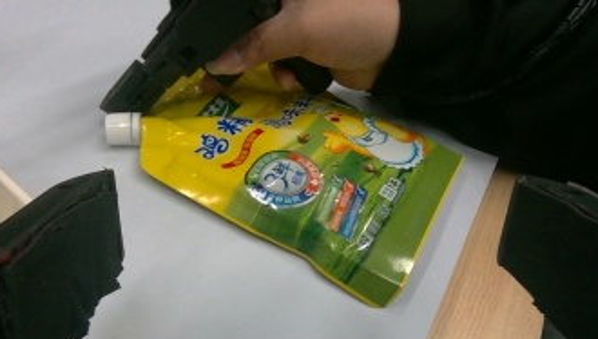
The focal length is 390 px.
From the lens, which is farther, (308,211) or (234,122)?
(234,122)

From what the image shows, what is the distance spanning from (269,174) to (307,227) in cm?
3.8

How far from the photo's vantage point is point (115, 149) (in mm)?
245

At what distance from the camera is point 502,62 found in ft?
0.789

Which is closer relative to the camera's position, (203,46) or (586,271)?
(586,271)

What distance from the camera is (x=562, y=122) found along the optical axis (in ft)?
0.824

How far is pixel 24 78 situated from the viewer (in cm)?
29.1

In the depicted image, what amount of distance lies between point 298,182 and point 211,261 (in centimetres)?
6.2

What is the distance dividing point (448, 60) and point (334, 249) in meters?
0.140

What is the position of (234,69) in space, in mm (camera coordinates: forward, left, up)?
(237, 39, 60)

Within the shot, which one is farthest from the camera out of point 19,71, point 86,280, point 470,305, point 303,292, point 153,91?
point 19,71

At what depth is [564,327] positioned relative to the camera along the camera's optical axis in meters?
0.078

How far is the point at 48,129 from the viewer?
25.0 centimetres

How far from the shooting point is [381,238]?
196mm

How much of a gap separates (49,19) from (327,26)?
310 millimetres

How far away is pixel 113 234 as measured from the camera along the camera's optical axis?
0.267 feet

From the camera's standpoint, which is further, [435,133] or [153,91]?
[435,133]

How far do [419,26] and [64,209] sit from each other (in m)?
0.222

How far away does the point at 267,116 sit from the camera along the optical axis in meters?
0.260

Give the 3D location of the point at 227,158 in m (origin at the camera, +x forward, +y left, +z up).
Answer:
(0.226, 0.042, 0.006)

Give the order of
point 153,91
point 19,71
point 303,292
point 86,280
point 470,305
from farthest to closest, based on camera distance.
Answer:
point 19,71, point 153,91, point 470,305, point 303,292, point 86,280

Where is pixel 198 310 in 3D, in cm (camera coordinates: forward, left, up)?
(17.2, 4.5, -6.3)

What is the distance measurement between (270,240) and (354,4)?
14.2 centimetres
